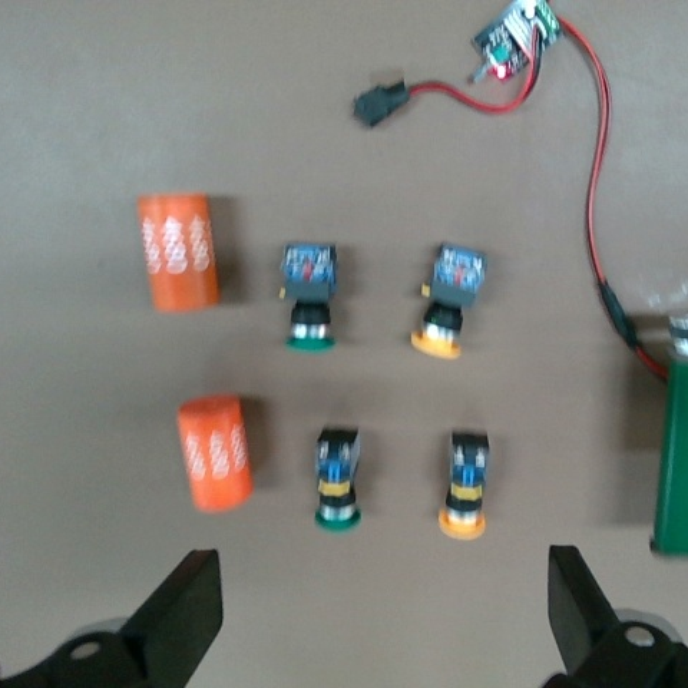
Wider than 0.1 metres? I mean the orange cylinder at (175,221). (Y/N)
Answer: N.
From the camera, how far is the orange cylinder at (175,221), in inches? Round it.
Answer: 15 inches.
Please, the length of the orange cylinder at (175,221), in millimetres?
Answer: 79 millimetres.
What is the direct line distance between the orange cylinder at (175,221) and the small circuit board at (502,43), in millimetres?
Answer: 250 millimetres.
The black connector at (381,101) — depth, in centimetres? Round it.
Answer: 38 centimetres.
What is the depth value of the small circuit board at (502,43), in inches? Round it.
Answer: 14 inches.
